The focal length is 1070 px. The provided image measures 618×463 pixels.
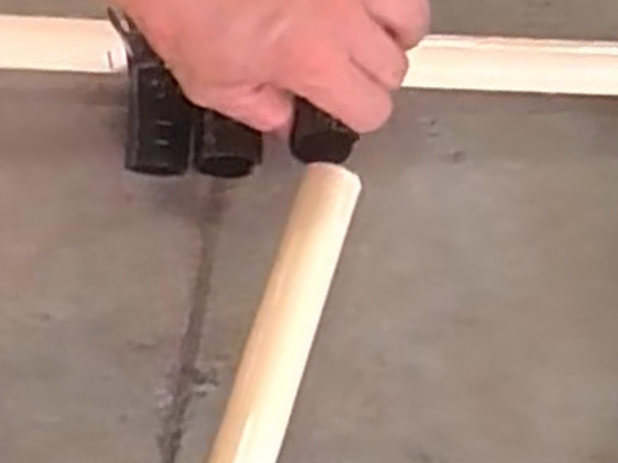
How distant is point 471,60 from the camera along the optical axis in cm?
56.0

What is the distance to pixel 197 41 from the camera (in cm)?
45.0

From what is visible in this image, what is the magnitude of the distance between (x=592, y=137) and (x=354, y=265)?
0.493ft

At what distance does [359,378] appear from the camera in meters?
0.528

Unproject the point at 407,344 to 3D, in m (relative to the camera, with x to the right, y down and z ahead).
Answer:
(0.049, 0.056, 0.534)

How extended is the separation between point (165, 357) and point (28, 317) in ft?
0.238

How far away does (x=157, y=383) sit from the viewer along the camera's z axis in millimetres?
530

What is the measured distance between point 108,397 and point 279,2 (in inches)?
8.40

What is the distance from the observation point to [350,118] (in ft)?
1.585

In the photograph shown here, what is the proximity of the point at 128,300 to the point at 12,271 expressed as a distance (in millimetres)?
62

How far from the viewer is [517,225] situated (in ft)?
1.836

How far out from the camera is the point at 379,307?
21.27 inches

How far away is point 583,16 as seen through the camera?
0.597m

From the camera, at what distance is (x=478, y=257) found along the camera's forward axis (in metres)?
0.552

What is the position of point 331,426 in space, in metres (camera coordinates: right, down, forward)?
(0.011, 0.094, 0.519)

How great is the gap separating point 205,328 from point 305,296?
0.253ft

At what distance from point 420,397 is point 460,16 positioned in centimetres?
21.4

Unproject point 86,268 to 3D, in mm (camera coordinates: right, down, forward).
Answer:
(-113, 19, 553)

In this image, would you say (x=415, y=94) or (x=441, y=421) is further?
(x=415, y=94)
